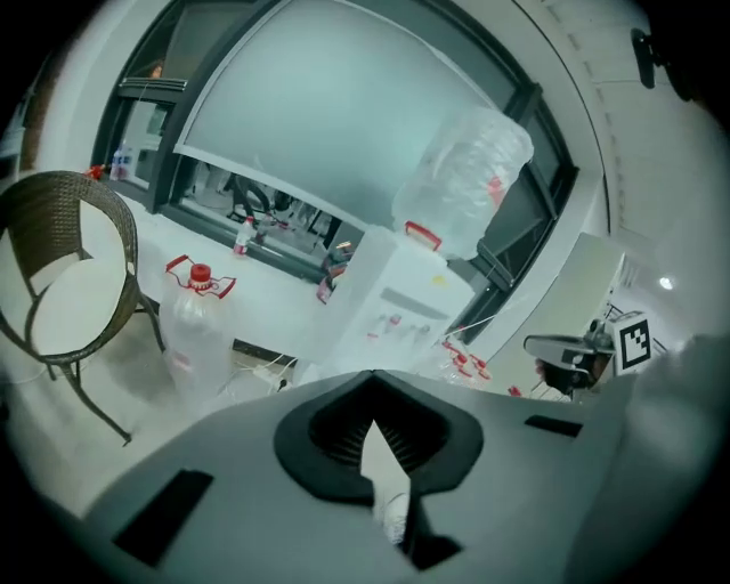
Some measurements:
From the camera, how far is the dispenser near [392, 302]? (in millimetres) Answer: about 426 millimetres
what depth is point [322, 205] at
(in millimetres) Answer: about 820 millimetres
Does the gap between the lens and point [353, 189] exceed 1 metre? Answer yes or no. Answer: no
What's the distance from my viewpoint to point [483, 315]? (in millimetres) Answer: about 1419 millimetres
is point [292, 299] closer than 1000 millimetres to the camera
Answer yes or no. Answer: yes
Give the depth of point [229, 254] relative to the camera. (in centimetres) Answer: about 73.1 centimetres
